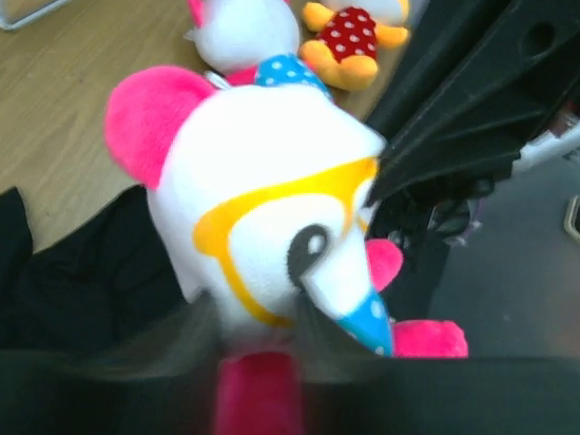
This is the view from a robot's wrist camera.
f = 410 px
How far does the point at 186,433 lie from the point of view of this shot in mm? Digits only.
81
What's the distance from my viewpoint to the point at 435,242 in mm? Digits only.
549
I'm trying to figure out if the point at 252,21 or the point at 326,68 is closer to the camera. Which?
point at 252,21
